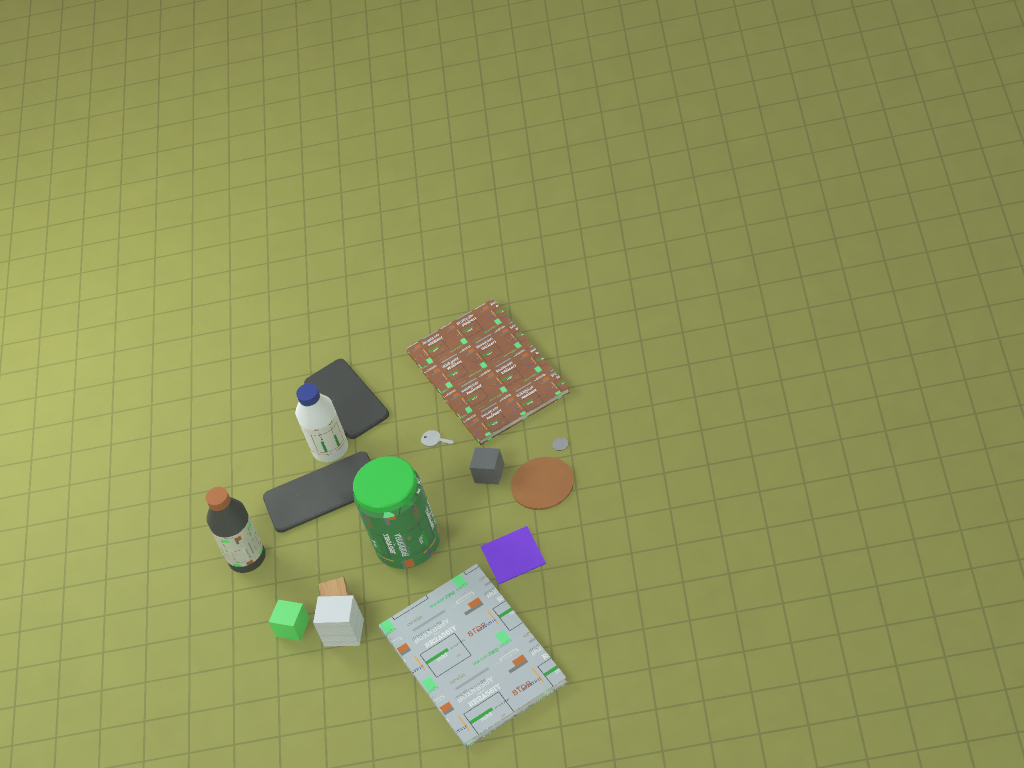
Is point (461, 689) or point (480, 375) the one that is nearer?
point (461, 689)

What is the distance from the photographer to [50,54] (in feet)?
12.212

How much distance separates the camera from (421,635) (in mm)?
2799

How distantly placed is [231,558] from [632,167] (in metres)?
0.874

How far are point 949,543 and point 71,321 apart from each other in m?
1.375

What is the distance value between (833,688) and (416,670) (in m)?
0.527

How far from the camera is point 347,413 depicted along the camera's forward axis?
3068 millimetres

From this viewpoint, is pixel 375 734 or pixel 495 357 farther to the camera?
pixel 495 357

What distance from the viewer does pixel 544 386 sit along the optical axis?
9.931 ft

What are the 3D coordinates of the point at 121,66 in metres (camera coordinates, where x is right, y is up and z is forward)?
(-0.659, 0.536, 3.665)

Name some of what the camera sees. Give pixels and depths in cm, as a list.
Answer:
- block (487,465): 292.6 cm
- cube (289,620): 282.5 cm

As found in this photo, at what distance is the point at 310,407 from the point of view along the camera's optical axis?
2954 mm

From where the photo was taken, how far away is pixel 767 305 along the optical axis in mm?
3057

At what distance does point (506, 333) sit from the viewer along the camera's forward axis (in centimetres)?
310.3

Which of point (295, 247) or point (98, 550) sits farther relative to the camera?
point (295, 247)

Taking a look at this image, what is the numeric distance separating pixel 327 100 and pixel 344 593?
998mm

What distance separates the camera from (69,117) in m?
3.607

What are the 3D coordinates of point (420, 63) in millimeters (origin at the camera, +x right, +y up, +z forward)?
(-148, 520, 3524)
